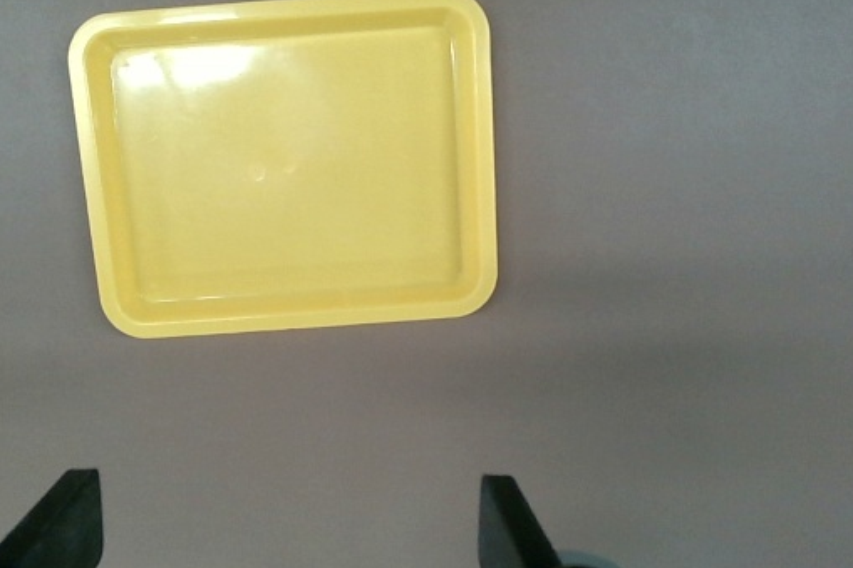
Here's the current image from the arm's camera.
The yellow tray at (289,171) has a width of 33.4 cm.
